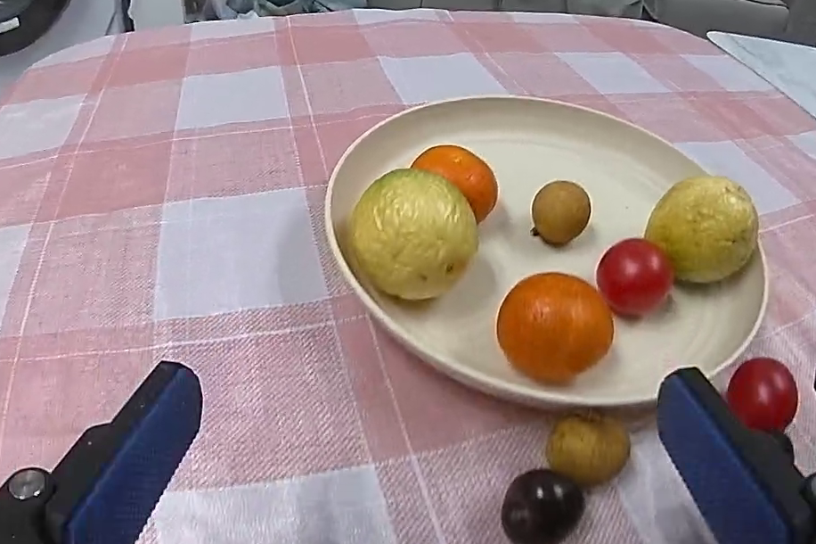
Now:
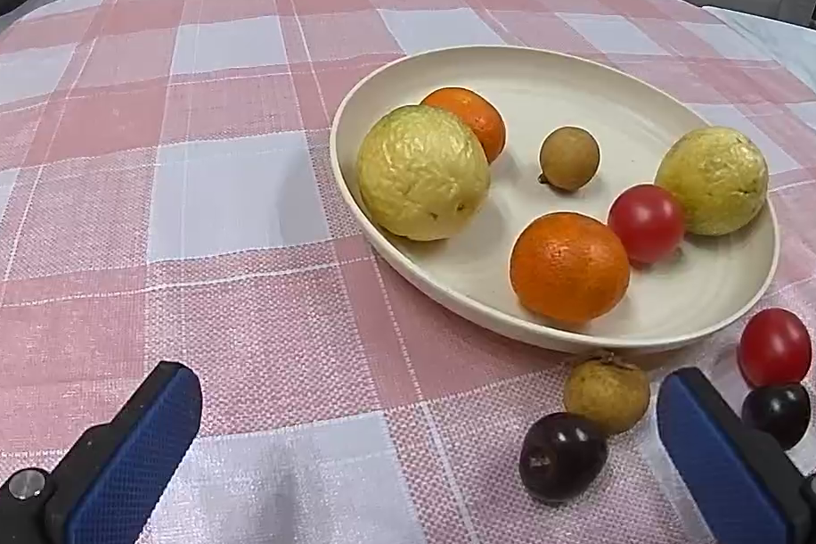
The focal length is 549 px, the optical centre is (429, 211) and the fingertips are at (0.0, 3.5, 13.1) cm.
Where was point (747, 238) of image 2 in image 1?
[738, 284]
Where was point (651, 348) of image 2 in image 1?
[631, 404]
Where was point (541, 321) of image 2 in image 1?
[524, 379]
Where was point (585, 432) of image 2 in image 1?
[562, 487]
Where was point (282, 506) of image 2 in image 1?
out of view
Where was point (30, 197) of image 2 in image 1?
[43, 253]
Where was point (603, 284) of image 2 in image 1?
[584, 343]
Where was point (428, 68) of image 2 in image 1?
[424, 122]
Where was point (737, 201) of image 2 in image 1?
[725, 251]
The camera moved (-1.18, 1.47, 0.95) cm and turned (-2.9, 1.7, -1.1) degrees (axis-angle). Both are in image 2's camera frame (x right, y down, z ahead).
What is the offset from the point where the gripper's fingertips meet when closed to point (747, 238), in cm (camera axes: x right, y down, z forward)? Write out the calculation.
Same point in image 1: (738, 284)
Lens distortion: too large to triangulate
Estimated depth ~ 25.3 cm
Right of the camera ~ 16.7 cm
Down from the camera ~ 1.4 cm
From the fingertips = (right, down, depth) - fingertips = (16.7, 1.4, 25.3) - (0.0, 3.5, 13.1) = (16.7, -2.1, 12.2) cm
Between the fingers? no
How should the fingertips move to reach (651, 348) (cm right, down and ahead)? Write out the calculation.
Same point in image 1: (631, 404)
Lens distortion: significant, but it mostly cancels in the depth
Corrected for the turn = (631, 404) rotated by (2.9, -1.7, 1.1) degrees = (606, 375)
Shift in x = 606 - 651 = -45 px
Pixels from centre = 606 - 429 = 177 px
Depth = (focal length * move right - pixels from centre * move ahead) / shift = (549 * (-1.18) - 177 * 0.95) / (-45) = (-647.82 - 168.15) / (-45) = -815.97 / (-45) = 18.1 cm
Right of the camera ~ 8.0 cm
Down from the camera ~ 4.9 cm
From the fingertips = (right, down, depth) - fingertips = (8.0, 4.9, 18.1) - (0.0, 3.5, 13.1) = (8.0, 1.4, 5.0) cm
Between the fingers? no
